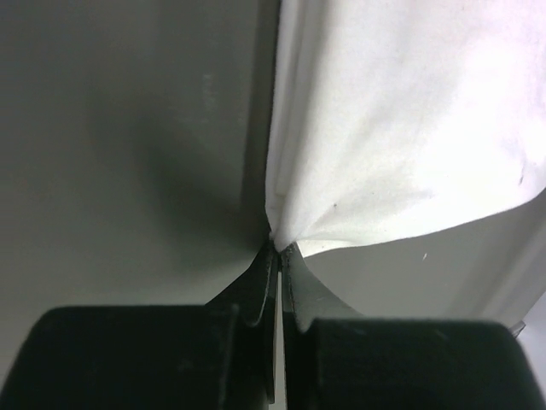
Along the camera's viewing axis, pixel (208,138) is 11 centimetres out.
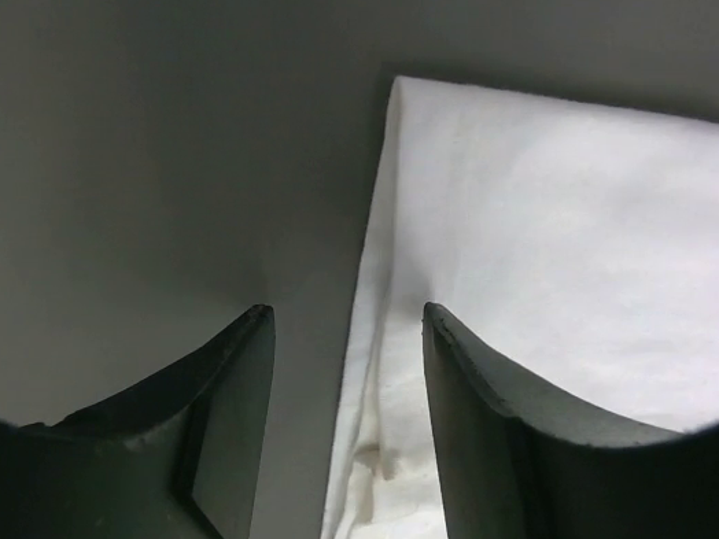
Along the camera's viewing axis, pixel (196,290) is 15 centimetres out.
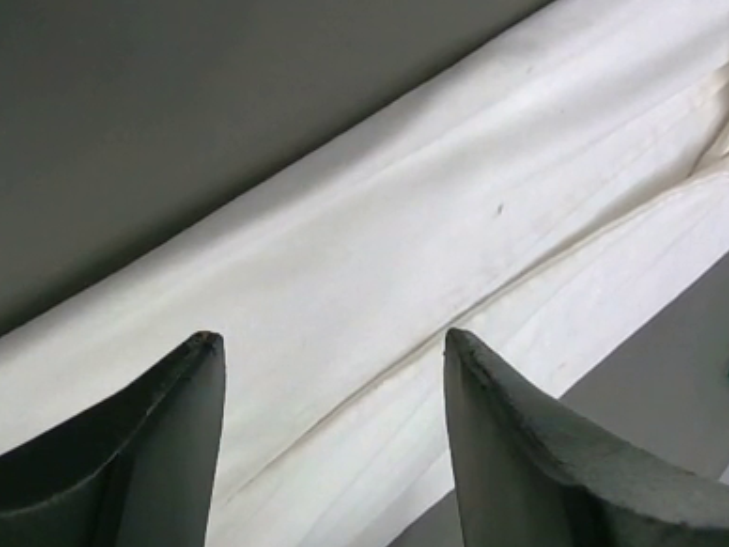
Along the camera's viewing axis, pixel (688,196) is 42 centimetres out.
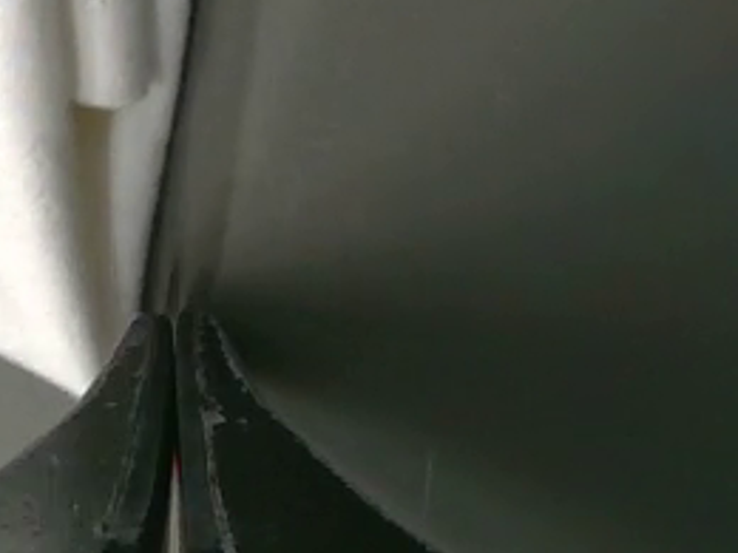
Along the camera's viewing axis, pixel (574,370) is 12 centimetres out.
